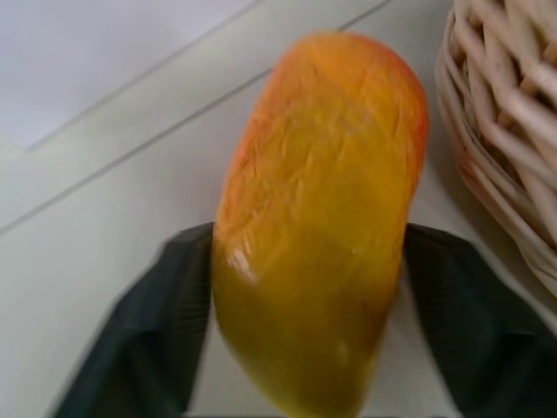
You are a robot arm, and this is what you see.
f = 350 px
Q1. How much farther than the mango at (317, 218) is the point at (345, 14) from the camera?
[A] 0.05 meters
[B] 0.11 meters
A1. B

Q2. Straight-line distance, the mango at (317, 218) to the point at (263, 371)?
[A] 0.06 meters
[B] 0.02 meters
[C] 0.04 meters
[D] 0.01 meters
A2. C

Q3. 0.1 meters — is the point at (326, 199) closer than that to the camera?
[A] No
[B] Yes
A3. B

